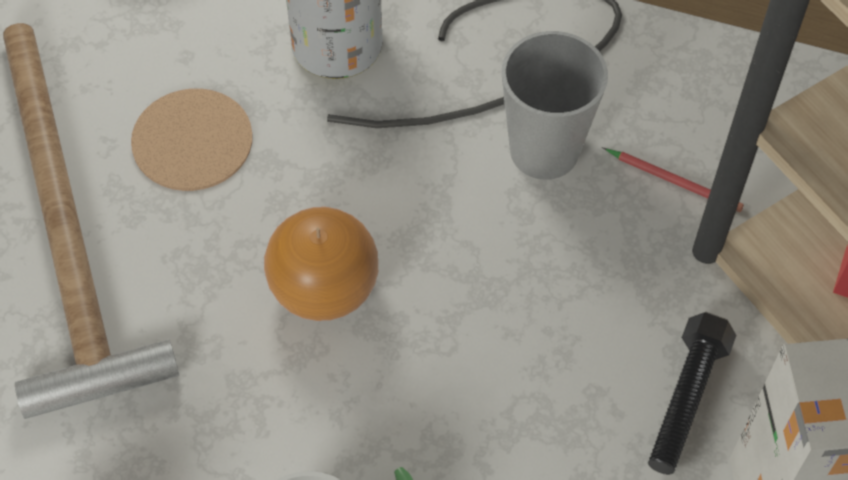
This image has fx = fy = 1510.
**Say the depth of the cup at (551, 87). Measure in meters.**
1.150

**Distance between pixel (583, 334) and the coaster at (191, 139) please
Measure in meters.**
0.340

**Judging from the image, how far is the cup at (551, 87) from the pen at (663, 174) (meters)?**
0.109

**Can you tell how far the hammer at (70, 260) is from the camera (meters)?**
1.091

**In this picture, how far from the camera is the pen at (663, 174) (meters)?**
1.154

**Camera distance of pixel (583, 334) (meters)?**
1.091

